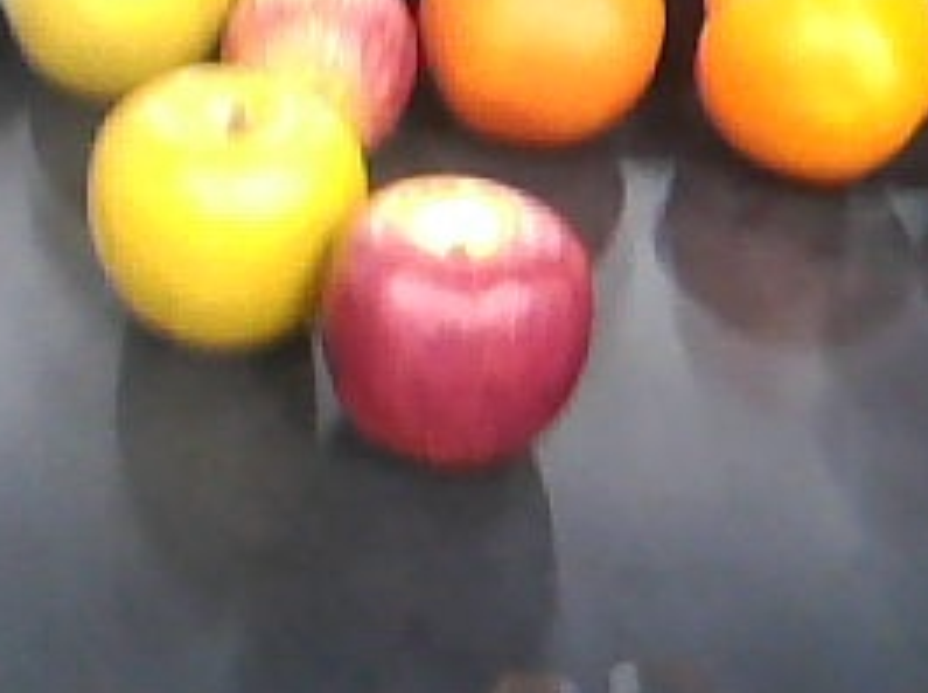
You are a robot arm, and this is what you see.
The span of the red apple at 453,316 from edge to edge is 0.075 m.
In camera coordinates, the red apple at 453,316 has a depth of 0.472 m.
